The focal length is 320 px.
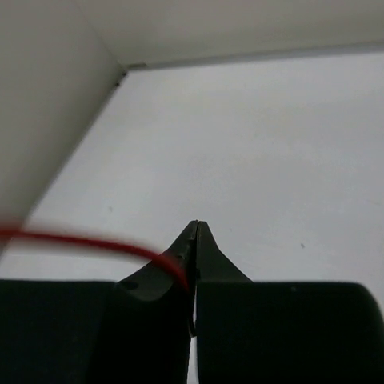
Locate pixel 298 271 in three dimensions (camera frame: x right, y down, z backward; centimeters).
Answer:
(9.7, 7.2, -28.0)

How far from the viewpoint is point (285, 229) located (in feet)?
1.01

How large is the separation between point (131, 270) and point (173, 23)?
15.57 inches

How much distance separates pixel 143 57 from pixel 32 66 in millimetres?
197

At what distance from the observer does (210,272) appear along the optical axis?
0.285ft

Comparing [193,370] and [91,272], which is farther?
[91,272]

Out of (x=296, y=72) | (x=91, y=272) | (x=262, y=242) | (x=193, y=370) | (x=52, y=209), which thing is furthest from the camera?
(x=52, y=209)

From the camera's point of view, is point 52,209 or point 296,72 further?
point 52,209

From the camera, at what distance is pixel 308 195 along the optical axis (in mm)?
316

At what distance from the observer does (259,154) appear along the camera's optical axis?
373mm

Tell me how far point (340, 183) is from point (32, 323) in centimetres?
32.2

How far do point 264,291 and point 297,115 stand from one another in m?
0.38

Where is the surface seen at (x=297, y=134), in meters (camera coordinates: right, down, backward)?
(0.124, -0.069, -0.364)

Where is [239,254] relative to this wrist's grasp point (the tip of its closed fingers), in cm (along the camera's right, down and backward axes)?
(4.5, 4.5, -16.7)

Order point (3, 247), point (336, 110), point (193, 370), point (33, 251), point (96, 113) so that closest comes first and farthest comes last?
1. point (193, 370)
2. point (336, 110)
3. point (33, 251)
4. point (3, 247)
5. point (96, 113)

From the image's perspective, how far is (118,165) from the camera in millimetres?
480

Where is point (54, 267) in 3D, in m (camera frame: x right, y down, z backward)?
(-0.180, 0.100, -0.423)

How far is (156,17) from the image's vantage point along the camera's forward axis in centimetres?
51.3

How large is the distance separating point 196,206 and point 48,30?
1.362 ft

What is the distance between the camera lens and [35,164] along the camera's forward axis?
1.827 ft

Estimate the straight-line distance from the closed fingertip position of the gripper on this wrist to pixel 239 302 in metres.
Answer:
0.12

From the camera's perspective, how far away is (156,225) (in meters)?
0.38

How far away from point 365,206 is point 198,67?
0.36 meters

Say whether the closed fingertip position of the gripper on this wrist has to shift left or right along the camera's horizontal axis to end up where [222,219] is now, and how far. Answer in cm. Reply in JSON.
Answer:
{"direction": "right", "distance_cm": 3.0}

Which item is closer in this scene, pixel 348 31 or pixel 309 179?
pixel 309 179

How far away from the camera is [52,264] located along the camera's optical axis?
42.8cm

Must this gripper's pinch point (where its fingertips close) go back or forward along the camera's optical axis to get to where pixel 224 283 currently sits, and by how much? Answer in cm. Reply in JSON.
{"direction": "back", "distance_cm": 11.5}
